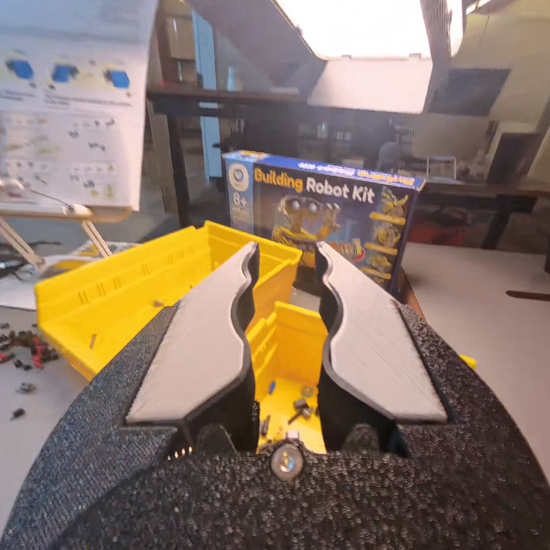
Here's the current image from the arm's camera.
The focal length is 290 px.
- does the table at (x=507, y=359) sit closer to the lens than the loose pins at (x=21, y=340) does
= yes
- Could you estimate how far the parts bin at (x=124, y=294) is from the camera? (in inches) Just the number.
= 18.0
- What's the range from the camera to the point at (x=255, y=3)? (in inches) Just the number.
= 13.8
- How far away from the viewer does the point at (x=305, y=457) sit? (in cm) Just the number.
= 5.2
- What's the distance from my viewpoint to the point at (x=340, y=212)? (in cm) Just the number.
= 42.4
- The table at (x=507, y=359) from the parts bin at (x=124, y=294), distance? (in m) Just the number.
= 0.519
